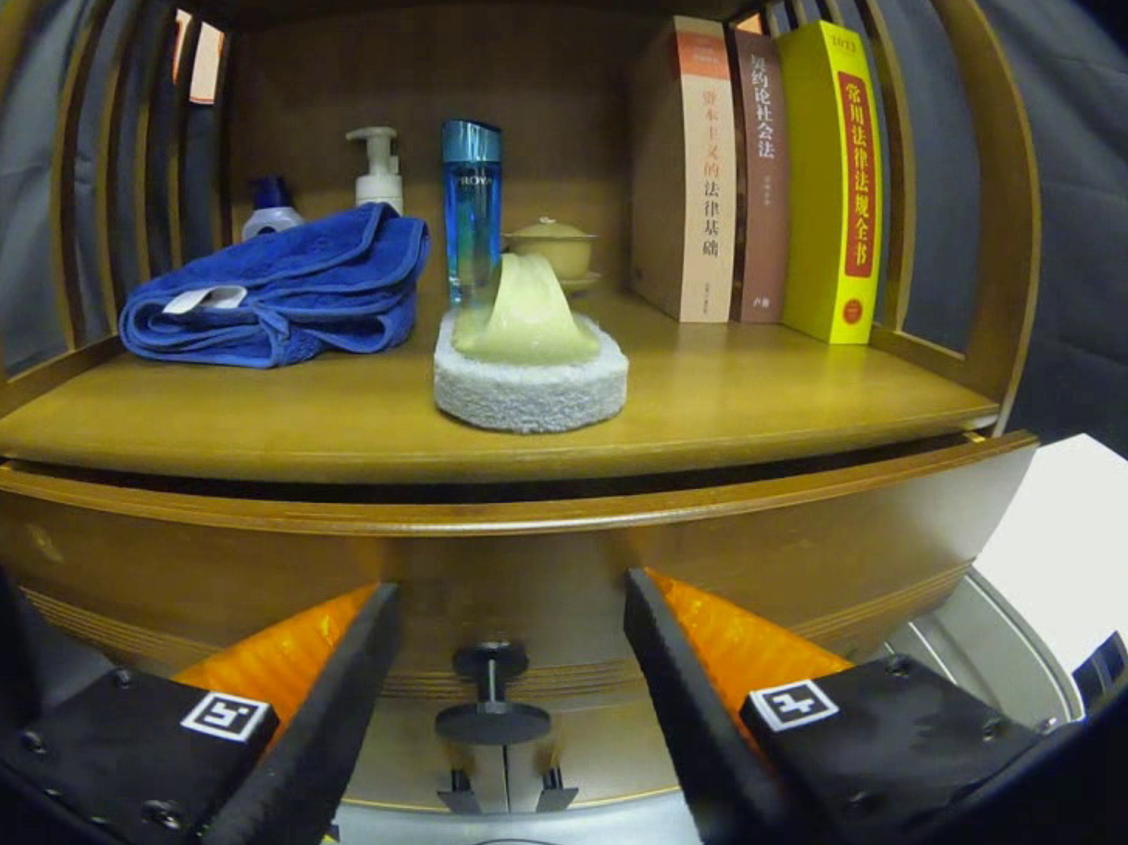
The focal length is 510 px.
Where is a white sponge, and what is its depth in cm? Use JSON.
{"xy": [519, 400], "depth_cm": 18.2}
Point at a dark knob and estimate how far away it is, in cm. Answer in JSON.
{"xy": [505, 655], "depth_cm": 13.7}
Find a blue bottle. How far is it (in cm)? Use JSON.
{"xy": [469, 140], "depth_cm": 40.3}
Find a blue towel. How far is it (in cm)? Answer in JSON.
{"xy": [325, 276], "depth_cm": 28.1}
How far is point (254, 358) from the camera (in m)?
0.269
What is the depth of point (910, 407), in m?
0.195
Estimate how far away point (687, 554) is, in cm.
13.5
